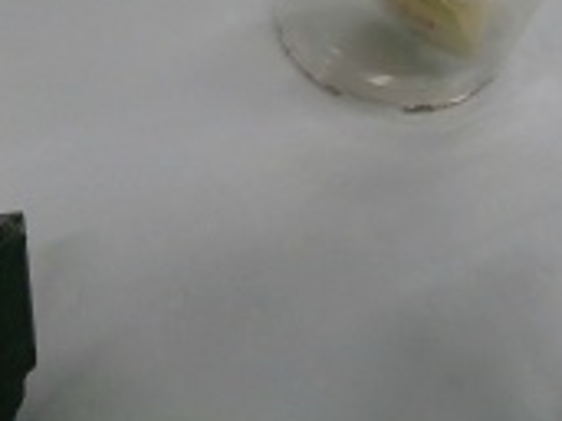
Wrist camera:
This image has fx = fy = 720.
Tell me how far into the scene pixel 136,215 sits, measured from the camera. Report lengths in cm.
The camera is 12.3cm from pixel 136,215.

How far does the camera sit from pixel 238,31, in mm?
Close to 150mm.

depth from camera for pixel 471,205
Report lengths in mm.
Close to 132mm.

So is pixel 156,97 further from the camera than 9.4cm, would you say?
yes

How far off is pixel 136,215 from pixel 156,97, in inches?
The distance is about 1.1in.

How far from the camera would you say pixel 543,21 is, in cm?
Approximately 16.1cm.

